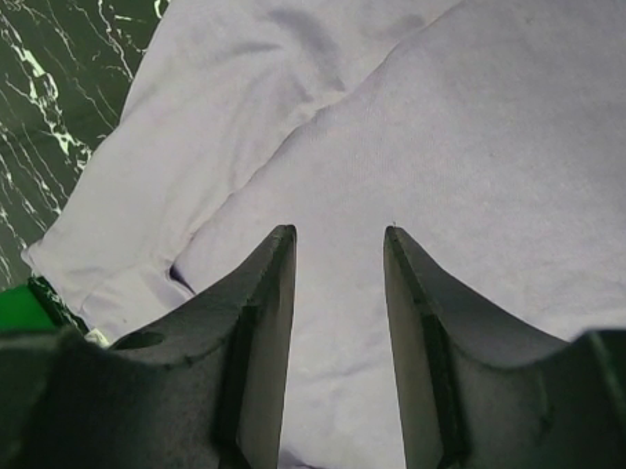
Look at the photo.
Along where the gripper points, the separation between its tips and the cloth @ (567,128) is 0.064 meters.
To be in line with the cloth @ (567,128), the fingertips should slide 0.089 meters right.
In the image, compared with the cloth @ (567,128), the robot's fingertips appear lower.
